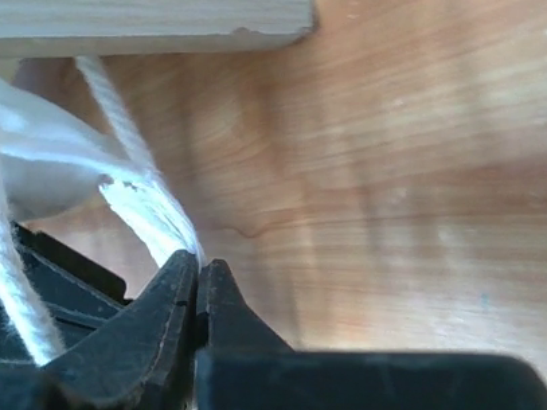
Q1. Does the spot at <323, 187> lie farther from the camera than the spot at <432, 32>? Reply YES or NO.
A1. YES.

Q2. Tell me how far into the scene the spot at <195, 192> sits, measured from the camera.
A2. About 10 inches.

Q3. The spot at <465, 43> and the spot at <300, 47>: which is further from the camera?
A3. The spot at <300, 47>.

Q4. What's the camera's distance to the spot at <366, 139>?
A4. About 7 inches.

